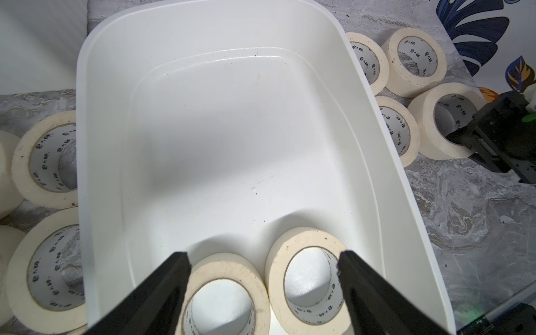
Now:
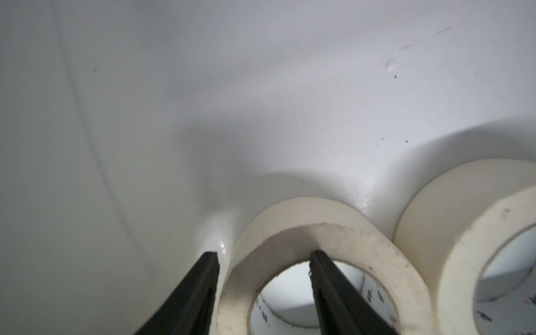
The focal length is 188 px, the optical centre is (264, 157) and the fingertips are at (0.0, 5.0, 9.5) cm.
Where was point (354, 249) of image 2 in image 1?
[233, 271]
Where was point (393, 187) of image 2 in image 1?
[260, 243]
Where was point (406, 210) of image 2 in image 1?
[268, 254]
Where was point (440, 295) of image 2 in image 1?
[269, 289]
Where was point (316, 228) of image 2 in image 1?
[216, 263]
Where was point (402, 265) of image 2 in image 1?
[253, 277]
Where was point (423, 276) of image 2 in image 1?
[264, 282]
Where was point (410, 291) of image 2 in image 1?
[258, 290]
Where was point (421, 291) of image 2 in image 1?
[262, 289]
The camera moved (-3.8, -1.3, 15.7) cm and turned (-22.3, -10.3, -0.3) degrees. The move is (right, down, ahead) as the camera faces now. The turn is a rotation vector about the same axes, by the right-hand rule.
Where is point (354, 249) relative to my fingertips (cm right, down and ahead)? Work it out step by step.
Match in image 1: (233, 271)
Lens distortion: small
With the camera's turn undone = (233, 271) rotated by (22.3, 10.3, 0.3) degrees = (269, 186)
Parallax in x = 269 - 354 = -85 px
Pixels from centre = 269 - 264 = 5 px
Depth = (focal length * move right - pixels from centre * move ahead) / parallax = (188 * (-3.8) - 5 * 15.7) / (-85) = (-714.4 - 78.5) / (-85) = -792.9 / (-85) = 9.3 cm
Right of the camera: about 4.5 cm
Down from the camera: about 4.3 cm
Offset = (right, down, depth) - fingertips = (4.5, 4.3, 9.3) - (0.0, 5.0, 9.5) = (4.5, -0.7, -0.2) cm
Is that point where the fingertips would close? maybe
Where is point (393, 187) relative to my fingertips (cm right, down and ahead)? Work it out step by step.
Match in image 1: (260, 243)
Lens distortion: small
With the camera's turn undone = (260, 243) rotated by (22.3, 10.3, 0.3) degrees = (293, 165)
Parallax in x = 293 - 393 = -100 px
Pixels from centre = 293 - 264 = 29 px
Depth = (focal length * move right - pixels from centre * move ahead) / parallax = (188 * (-3.8) - 29 * 15.7) / (-100) = (-714.4 - 455.3) / (-100) = -1169.7 / (-100) = 11.7 cm
Right of the camera: about 8.1 cm
Down from the camera: about 1.7 cm
Offset = (right, down, depth) - fingertips = (8.1, 1.7, 11.7) - (0.0, 5.0, 9.5) = (8.1, -3.3, 2.2) cm
Is that point where the fingertips would close? no
